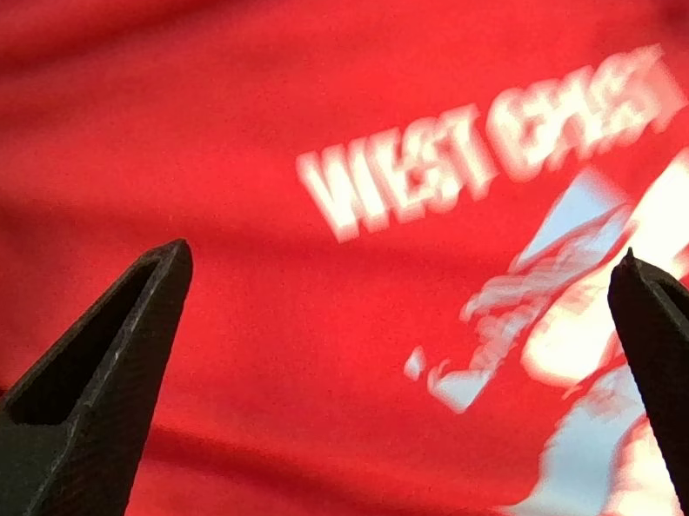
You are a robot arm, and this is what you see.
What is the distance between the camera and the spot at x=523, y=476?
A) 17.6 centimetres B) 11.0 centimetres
A
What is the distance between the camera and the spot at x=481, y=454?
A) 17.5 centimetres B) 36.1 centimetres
A
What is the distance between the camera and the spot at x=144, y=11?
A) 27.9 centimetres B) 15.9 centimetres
B
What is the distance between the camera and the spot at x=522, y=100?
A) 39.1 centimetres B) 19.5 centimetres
B
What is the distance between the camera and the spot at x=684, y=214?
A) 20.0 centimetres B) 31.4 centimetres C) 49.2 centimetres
A
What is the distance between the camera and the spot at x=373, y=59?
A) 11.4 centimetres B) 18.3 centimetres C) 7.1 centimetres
B
